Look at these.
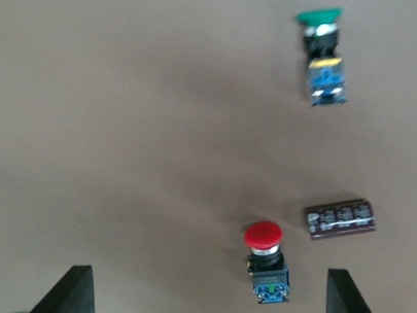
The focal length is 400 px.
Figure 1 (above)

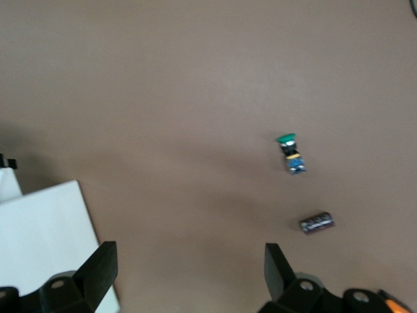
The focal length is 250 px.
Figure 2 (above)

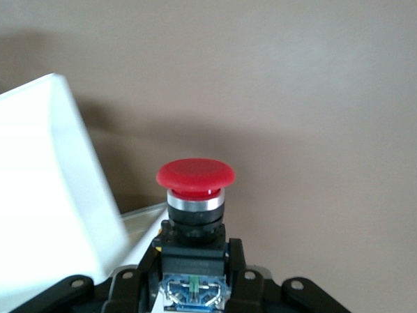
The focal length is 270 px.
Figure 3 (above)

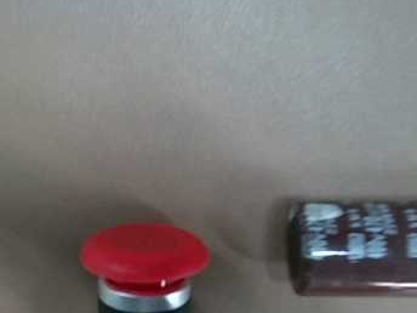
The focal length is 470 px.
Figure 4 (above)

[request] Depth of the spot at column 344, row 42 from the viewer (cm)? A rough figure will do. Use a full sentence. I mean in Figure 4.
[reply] The spot at column 344, row 42 is at a depth of 15cm.
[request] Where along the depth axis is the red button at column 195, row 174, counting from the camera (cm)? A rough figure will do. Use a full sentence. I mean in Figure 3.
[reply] The red button at column 195, row 174 lies at roughly 13cm from the camera.
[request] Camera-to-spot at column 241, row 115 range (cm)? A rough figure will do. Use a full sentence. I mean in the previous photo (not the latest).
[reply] The photo places the spot at column 241, row 115 at a depth of 39cm.
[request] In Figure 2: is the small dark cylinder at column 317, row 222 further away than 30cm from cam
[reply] yep
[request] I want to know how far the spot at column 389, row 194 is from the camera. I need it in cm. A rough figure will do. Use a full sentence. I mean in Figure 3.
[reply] The camera depth at the spot at column 389, row 194 is 38cm.
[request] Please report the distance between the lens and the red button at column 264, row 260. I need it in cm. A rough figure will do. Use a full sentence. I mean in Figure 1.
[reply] Relative to the camera, the red button at column 264, row 260 sits at a depth of 39cm.
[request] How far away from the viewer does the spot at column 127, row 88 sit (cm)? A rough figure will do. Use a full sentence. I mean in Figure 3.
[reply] The depth of the spot at column 127, row 88 is 41cm.
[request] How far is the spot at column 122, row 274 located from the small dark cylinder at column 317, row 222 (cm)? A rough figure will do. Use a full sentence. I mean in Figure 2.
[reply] Measured point to point, the spot at column 122, row 274 and the small dark cylinder at column 317, row 222 are 49cm apart.
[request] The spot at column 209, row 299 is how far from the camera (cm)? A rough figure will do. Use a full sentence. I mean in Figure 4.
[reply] From the look of it, the spot at column 209, row 299 is 16cm from the camera.
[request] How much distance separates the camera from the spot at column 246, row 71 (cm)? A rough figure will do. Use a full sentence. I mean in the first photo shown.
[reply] The camera sees the spot at column 246, row 71 at a depth of 36cm.
